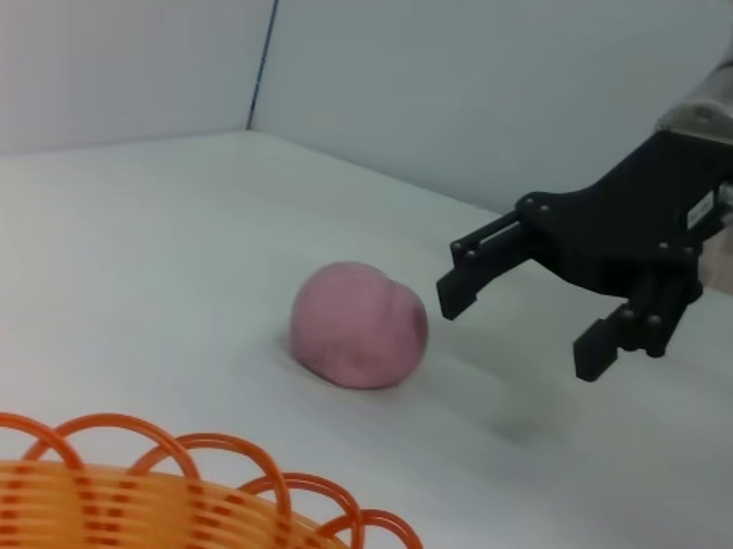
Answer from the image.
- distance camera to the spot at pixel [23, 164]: 64 centimetres.
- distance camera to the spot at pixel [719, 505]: 45 centimetres.
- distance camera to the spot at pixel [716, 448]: 51 centimetres.
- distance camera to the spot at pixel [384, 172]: 92 centimetres.
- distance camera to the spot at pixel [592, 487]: 43 centimetres.
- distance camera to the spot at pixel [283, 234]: 65 centimetres.
